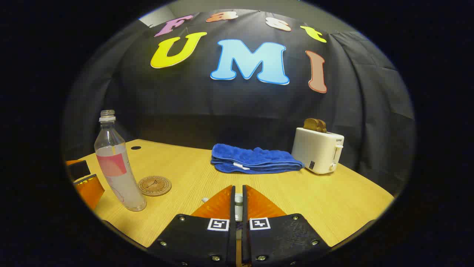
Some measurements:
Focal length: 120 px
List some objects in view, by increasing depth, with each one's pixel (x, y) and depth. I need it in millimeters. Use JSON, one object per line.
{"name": "round wooden coaster", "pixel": [152, 185], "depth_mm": 202}
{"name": "white toaster", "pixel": [320, 152], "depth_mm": 335}
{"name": "blue towel", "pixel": [226, 158], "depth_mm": 406}
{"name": "blue letter M", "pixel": [270, 54], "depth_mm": 478}

